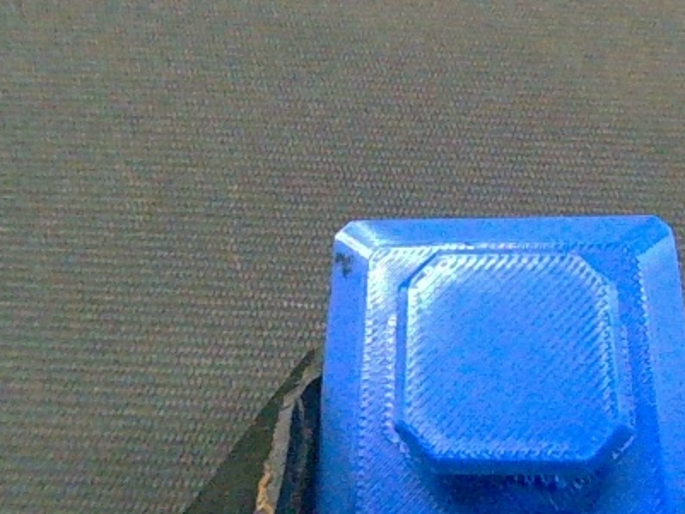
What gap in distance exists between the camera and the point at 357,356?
0.079m

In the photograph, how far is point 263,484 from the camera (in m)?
0.070

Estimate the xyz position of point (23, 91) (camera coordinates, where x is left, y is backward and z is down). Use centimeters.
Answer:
(9.4, -21.5, -4.9)

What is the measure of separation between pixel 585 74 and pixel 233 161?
0.108 m

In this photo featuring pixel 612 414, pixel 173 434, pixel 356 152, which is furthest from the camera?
pixel 356 152

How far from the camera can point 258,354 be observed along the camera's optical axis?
0.172m

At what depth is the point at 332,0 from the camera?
0.224 meters

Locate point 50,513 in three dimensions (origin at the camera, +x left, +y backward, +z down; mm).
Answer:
(62, -160, 55)

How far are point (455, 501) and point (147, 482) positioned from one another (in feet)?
0.357

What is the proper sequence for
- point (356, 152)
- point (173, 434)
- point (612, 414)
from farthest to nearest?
point (356, 152) > point (173, 434) > point (612, 414)

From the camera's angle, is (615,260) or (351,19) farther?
(351,19)

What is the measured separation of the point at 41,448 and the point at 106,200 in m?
0.065

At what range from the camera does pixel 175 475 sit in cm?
16.2

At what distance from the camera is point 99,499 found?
16.1 centimetres

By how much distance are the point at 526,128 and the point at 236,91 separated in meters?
0.086

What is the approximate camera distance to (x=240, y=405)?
0.168m

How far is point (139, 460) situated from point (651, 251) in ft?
0.419

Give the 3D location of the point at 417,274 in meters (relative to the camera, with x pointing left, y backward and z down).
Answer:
(-0.009, -0.079, 0.002)

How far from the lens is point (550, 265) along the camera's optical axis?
0.248ft

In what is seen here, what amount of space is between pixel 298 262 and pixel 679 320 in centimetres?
11.7

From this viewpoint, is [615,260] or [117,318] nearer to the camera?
[615,260]

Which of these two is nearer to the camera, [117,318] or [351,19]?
[117,318]

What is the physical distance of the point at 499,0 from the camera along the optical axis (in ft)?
0.714
